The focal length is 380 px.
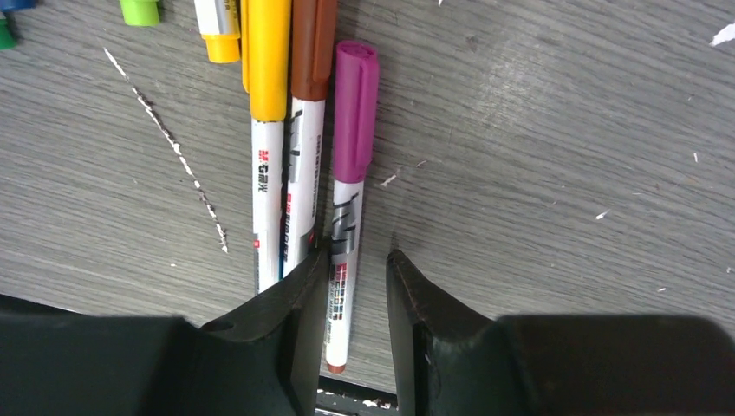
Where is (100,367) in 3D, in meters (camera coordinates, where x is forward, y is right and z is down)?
(0.032, -0.023, 0.013)

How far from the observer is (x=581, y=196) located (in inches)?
5.22

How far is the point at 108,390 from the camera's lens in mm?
31

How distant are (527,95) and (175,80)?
111 millimetres

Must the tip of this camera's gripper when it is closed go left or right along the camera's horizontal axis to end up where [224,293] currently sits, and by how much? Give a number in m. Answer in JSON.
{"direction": "left", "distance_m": 0.058}

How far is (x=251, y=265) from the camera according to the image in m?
0.156

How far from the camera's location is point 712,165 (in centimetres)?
12.5

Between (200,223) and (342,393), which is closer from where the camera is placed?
(200,223)

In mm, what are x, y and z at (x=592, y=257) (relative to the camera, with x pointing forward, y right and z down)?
(146, 90, 18)

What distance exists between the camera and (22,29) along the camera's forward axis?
112mm

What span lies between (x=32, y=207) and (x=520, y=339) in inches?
7.21

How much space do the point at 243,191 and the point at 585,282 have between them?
0.140 metres

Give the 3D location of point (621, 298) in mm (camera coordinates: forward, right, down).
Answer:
(156, 108, 36)

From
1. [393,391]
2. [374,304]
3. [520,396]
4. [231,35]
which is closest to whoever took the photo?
[520,396]

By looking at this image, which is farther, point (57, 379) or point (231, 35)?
point (231, 35)

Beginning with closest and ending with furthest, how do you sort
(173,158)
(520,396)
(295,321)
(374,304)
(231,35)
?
(520,396)
(295,321)
(231,35)
(173,158)
(374,304)

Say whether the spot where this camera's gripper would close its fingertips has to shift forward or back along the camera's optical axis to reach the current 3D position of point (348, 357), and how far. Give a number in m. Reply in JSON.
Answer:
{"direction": "forward", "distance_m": 0.033}

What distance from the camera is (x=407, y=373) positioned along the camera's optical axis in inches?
3.07

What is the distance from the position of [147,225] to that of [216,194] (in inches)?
1.34

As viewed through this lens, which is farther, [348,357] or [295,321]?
[348,357]

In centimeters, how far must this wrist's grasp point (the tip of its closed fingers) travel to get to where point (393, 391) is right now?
9.0

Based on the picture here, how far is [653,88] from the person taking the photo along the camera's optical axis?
4.46 inches

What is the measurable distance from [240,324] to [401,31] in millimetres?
90

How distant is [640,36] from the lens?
0.106 meters

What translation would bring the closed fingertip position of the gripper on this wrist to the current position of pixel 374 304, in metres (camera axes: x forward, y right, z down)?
(0.014, 0.008, 0.022)

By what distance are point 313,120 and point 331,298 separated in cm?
7.2

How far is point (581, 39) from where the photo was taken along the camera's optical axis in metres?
0.107
